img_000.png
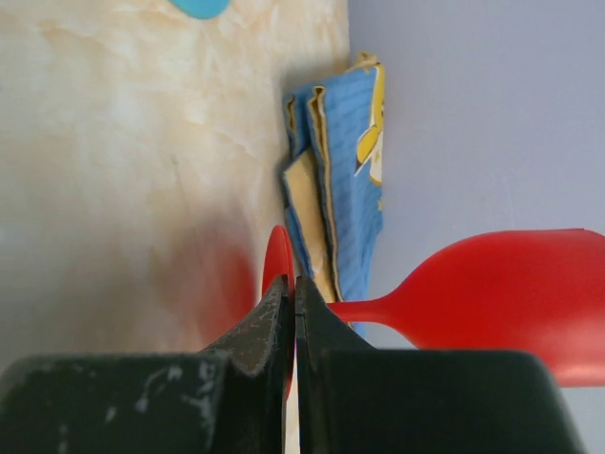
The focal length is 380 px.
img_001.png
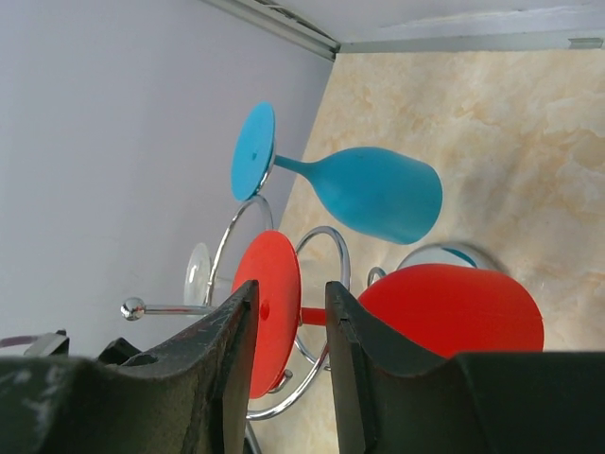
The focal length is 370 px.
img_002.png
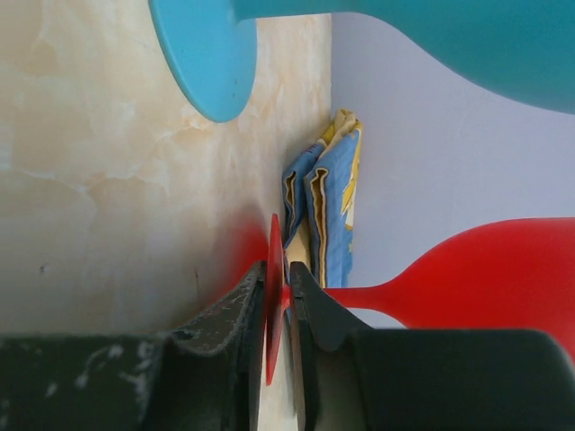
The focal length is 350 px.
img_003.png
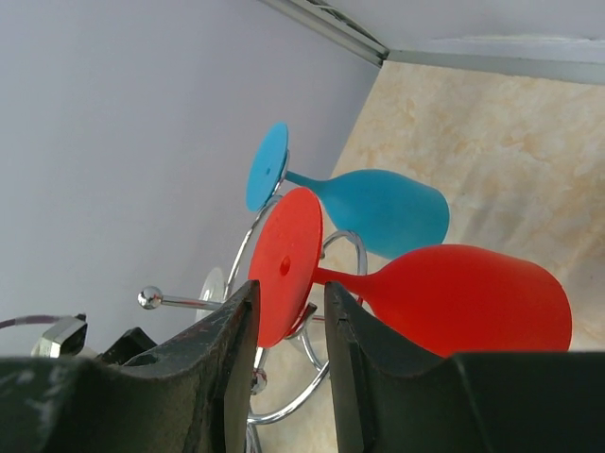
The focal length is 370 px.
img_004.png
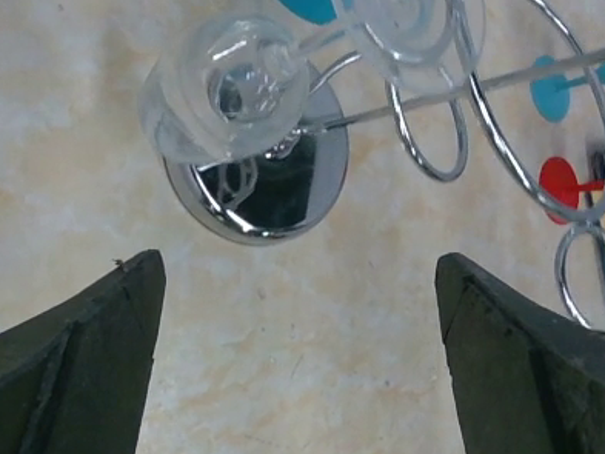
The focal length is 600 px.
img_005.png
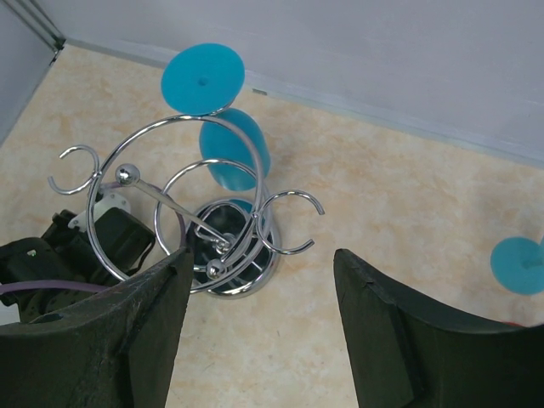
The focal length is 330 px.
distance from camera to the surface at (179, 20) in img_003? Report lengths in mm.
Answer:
About 563mm.
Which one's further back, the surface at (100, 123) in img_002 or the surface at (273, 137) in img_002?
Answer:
The surface at (273, 137) in img_002.
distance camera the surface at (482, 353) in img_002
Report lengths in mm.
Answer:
About 33mm.
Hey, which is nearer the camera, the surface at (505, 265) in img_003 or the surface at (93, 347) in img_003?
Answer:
The surface at (505, 265) in img_003.
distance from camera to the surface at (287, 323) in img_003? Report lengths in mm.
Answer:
About 154mm.
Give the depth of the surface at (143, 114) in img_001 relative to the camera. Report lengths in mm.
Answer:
About 617mm.
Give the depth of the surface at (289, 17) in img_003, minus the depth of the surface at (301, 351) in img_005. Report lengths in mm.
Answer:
171mm.
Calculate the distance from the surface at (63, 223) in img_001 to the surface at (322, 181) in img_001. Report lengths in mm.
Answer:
About 528mm.
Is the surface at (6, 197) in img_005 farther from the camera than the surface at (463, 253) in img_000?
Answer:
Yes.
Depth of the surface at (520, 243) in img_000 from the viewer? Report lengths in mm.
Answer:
About 171mm.
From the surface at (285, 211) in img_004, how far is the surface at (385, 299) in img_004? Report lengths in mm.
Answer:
About 129mm.
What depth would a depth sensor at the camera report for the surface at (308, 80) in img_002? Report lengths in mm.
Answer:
About 261mm.
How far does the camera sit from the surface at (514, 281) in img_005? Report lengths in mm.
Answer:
About 426mm.
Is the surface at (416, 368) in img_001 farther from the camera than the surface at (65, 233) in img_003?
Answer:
No.
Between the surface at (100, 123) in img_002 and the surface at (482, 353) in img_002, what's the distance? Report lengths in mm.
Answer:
About 82mm.
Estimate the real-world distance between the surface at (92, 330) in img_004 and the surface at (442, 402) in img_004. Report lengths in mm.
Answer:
About 473mm.
